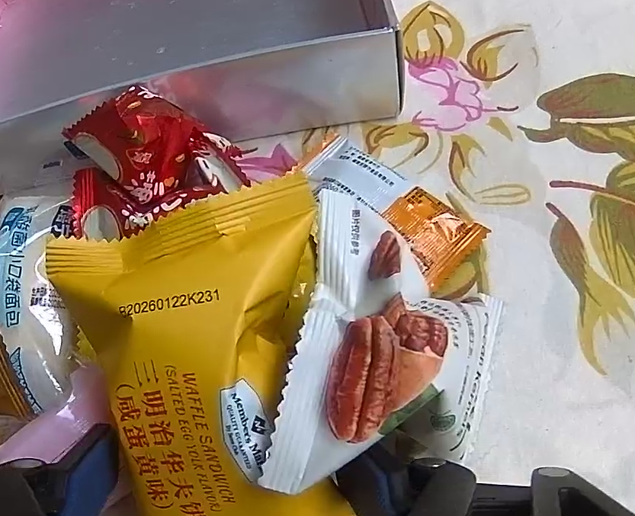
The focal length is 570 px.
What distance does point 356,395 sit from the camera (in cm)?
12.0

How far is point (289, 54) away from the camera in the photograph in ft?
0.647

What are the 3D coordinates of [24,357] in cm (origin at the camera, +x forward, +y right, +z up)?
(18.1, -10.4, -3.5)

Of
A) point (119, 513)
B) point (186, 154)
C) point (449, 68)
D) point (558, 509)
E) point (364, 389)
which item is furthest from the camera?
point (449, 68)

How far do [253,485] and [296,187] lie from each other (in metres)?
0.075

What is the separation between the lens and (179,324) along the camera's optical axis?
0.415 feet

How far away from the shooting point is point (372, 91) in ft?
0.713

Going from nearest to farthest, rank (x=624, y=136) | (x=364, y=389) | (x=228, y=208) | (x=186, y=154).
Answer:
(x=364, y=389) → (x=228, y=208) → (x=186, y=154) → (x=624, y=136)

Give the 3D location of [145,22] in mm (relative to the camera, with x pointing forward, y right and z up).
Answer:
(292, -93, 136)

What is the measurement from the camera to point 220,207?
14.4cm

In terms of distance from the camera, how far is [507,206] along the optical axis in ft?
0.679

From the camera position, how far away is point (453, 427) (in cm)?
13.8

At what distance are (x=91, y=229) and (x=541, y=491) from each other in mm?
173

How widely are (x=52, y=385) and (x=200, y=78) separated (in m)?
0.125

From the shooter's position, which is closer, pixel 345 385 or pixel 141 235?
pixel 345 385

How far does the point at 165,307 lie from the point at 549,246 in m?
0.141

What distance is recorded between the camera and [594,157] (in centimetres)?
21.3

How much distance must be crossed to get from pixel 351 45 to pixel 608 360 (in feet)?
0.466

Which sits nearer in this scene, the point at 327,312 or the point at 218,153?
the point at 327,312

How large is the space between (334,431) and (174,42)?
0.766ft

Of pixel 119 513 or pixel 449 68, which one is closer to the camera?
pixel 119 513

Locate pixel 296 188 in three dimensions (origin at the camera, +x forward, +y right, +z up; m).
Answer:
(0.147, -0.005, 0.018)

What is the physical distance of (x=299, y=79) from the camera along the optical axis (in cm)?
20.8
